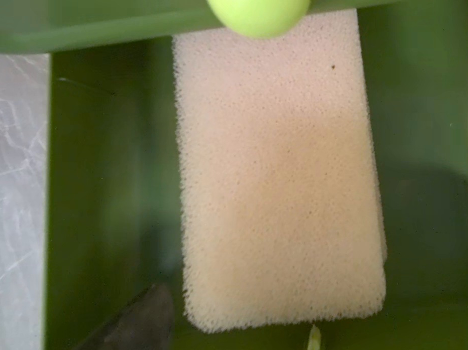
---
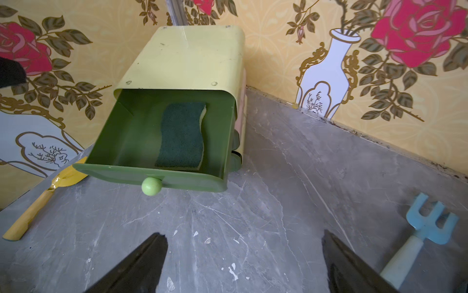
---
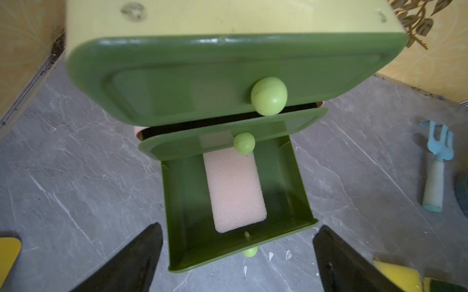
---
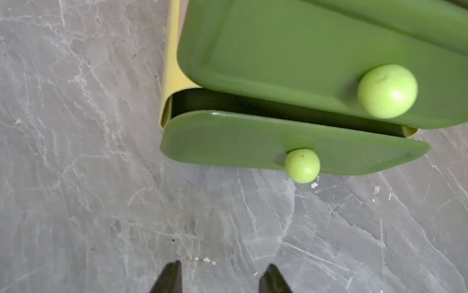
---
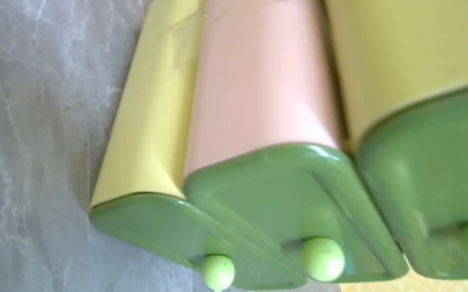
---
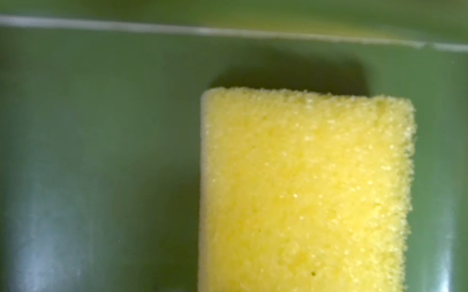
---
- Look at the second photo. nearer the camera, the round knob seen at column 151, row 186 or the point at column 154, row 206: The round knob seen at column 151, row 186.
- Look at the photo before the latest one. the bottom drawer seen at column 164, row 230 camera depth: 163mm.
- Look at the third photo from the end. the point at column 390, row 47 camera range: 106mm.
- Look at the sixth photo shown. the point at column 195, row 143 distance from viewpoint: 114mm.
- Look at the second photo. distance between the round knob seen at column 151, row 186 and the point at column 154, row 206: 206mm.
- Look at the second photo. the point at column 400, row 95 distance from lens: 380mm.
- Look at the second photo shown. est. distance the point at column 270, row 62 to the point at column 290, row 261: 493mm.
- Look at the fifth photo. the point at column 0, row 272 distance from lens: 125mm.
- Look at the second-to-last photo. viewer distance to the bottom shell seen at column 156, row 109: 167mm.
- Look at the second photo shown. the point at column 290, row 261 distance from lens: 308mm.
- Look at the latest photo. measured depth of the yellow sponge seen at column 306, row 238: 101mm.
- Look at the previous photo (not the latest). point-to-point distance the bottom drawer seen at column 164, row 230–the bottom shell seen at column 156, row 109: 66mm.
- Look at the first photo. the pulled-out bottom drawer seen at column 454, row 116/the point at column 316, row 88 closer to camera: The point at column 316, row 88.
